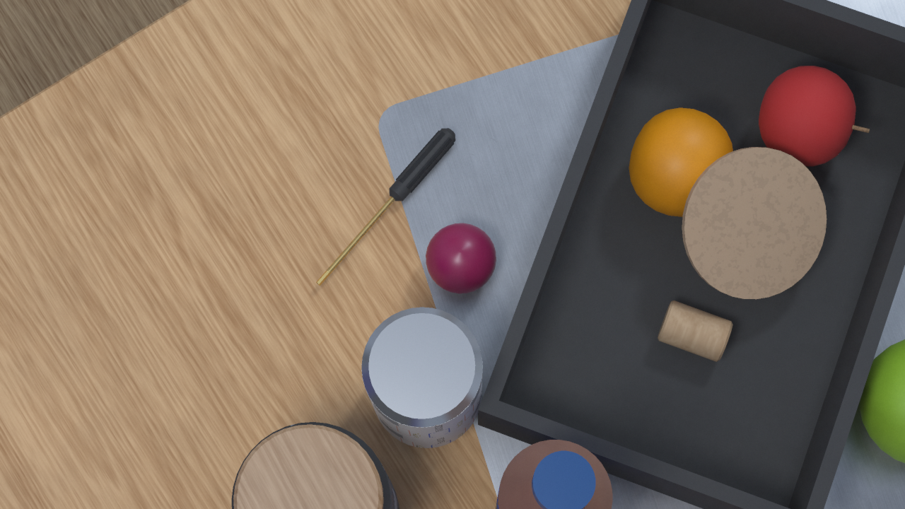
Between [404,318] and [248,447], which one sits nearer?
[404,318]

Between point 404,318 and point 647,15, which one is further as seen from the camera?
point 647,15

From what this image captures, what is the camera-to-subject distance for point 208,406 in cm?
111.8

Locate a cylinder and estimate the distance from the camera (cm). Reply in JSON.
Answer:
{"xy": [695, 331], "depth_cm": 109.4}

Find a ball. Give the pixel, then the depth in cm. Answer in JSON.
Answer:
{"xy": [461, 258], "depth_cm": 109.1}

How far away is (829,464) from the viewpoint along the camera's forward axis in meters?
1.031

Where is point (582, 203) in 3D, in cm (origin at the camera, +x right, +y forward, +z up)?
(8.1, 113.7, 3.2)

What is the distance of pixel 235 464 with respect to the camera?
3.643 ft

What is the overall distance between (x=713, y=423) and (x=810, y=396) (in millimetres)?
61

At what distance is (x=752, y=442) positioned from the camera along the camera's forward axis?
1106 millimetres

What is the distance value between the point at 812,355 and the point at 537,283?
186mm

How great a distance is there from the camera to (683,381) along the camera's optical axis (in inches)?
43.86

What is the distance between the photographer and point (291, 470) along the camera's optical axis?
956mm

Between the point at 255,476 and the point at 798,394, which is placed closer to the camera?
the point at 255,476

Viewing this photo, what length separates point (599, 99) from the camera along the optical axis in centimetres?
107.6

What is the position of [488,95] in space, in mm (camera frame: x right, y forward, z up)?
(23, 1155, 100)

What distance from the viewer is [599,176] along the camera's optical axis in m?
1.140

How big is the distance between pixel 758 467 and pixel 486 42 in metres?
0.314

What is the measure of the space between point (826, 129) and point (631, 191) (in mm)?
126
